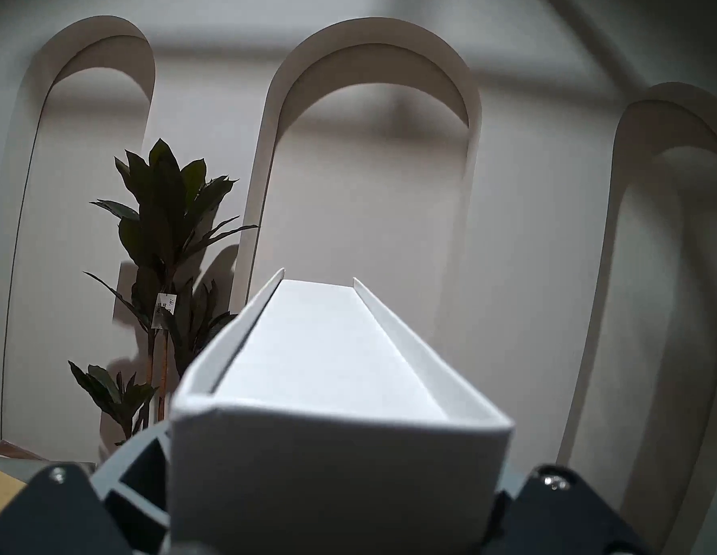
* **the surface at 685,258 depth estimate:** 1.55 m
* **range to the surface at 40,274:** 1.68 m
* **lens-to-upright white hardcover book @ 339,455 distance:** 0.06 m
